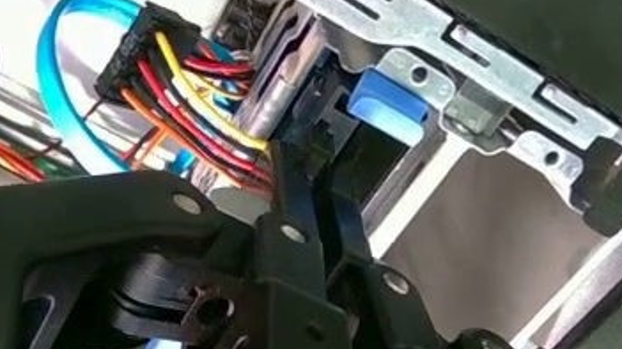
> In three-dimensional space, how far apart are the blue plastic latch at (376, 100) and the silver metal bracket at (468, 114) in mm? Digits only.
23
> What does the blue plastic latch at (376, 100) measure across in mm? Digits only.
10
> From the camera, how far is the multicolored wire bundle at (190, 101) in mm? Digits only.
164
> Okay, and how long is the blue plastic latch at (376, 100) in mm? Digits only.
16
